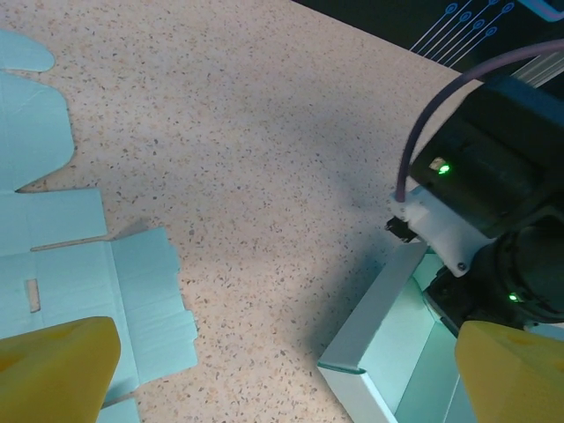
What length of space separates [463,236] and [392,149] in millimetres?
232

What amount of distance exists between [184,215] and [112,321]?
18.8 cm

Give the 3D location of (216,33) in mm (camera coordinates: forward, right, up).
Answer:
(376, -72, 196)

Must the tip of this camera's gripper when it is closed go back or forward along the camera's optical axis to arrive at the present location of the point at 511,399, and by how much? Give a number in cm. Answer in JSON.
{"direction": "back", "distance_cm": 2.1}

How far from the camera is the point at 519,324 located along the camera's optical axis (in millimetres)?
218

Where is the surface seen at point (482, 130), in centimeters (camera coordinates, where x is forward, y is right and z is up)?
(16.5, 9.7, 3.9)

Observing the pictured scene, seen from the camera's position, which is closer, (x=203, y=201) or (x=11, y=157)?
(x=11, y=157)

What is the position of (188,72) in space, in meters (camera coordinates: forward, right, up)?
(0.334, -0.092, 0.135)

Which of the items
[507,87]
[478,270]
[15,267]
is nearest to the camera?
[507,87]

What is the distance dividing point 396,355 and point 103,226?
267 mm

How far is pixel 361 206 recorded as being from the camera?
378 mm

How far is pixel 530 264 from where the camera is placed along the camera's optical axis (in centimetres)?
18.4

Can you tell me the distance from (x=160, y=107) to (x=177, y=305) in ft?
0.58

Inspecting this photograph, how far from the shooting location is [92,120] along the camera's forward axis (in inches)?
10.51

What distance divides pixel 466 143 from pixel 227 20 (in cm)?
32.9

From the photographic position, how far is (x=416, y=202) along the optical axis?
256 millimetres

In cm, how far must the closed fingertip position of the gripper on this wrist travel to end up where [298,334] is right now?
19.9

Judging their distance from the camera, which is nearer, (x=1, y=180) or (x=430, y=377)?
(x=1, y=180)

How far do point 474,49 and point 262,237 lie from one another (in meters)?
0.58

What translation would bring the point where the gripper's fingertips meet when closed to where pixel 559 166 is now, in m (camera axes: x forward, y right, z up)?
(0.060, 0.123, 0.054)

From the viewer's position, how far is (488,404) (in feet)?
0.26

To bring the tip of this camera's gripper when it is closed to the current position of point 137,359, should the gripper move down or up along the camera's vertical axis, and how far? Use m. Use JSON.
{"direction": "down", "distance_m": 0.060}

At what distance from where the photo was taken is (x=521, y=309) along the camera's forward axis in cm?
20.3

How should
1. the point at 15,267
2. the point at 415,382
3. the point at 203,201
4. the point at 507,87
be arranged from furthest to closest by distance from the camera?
the point at 415,382, the point at 203,201, the point at 15,267, the point at 507,87

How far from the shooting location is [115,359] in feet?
0.31

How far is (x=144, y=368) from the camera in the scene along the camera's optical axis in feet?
0.71

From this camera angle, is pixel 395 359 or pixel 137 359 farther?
pixel 395 359
